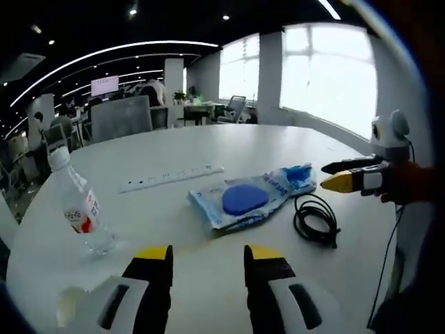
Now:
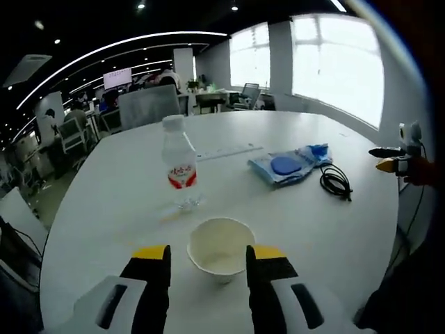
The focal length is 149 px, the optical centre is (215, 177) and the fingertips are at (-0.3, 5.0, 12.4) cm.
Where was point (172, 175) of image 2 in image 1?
[67, 218]
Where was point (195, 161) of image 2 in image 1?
[87, 203]
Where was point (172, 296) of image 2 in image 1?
out of view
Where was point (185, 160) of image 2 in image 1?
[75, 204]
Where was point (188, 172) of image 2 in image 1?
[79, 218]
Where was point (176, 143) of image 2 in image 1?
[64, 184]
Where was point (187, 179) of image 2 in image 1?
[81, 225]
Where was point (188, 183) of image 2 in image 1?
[84, 229]
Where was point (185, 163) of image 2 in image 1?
[74, 207]
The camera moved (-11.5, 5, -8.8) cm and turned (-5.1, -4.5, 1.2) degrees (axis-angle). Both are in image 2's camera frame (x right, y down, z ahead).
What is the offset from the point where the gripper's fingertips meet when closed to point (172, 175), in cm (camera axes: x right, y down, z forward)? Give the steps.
Match in image 1: (67, 218)
Lens distortion: too large to triangulate
Estimated depth ~ 23.6 cm
Right of the camera ~ -7.1 cm
Down from the camera ~ -0.4 cm
Offset = (right, down, depth) - fingertips = (-7.1, -0.4, 23.6) - (-0.3, 5.0, 12.4) = (-6.8, -5.4, 11.2) cm
Would the fingertips close on that exact spot? no
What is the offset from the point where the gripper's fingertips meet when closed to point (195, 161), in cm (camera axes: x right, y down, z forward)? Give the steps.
Match in image 1: (87, 203)
Lens distortion: too large to triangulate
Estimated depth ~ 24.3 cm
Right of the camera ~ -3.4 cm
Down from the camera ~ -2.7 cm
Offset = (right, down, depth) - fingertips = (-3.4, -2.7, 24.3) - (-0.3, 5.0, 12.4) = (-3.1, -7.7, 11.9) cm
Would the fingertips close on that exact spot? no
